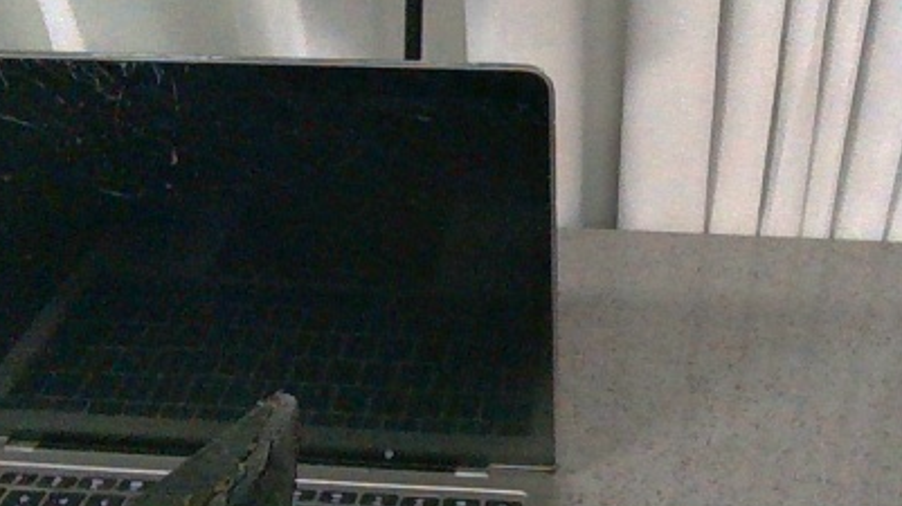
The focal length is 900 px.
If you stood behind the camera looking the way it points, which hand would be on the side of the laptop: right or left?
left
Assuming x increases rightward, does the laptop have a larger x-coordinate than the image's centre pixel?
no
